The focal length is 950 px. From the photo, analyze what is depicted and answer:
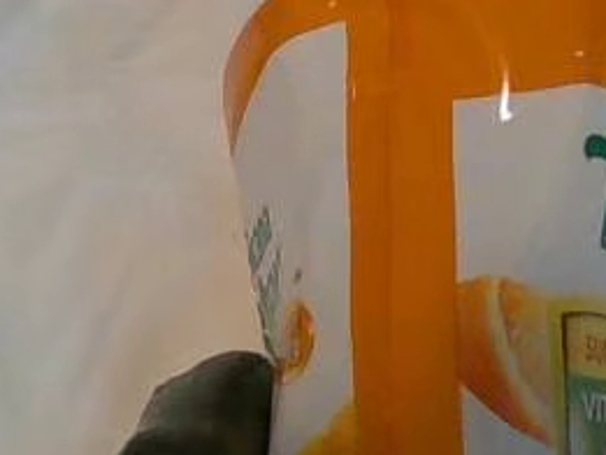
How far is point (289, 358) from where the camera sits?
84mm

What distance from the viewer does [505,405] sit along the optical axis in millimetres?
70

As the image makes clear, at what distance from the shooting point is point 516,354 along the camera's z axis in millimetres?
72

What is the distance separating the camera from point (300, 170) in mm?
89

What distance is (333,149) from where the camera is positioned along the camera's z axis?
8.6 centimetres

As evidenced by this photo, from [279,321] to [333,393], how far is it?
0.040 feet

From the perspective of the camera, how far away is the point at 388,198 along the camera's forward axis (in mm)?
81

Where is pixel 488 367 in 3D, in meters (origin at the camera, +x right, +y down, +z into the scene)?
(0.015, 0.011, 0.072)

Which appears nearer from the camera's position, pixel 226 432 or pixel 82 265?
pixel 226 432

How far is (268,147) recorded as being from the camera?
0.308 ft

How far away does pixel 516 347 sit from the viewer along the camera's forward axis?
2.83 inches

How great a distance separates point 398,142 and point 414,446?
0.088 ft

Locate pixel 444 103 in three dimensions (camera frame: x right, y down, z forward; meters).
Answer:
(0.012, -0.011, 0.082)

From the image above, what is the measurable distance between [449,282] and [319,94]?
0.077ft

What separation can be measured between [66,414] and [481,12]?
0.109 meters

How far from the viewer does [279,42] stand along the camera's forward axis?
95mm

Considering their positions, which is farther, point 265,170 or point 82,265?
point 82,265

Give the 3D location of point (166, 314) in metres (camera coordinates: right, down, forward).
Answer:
(-0.023, 0.015, 0.163)

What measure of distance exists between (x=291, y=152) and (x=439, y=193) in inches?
0.68
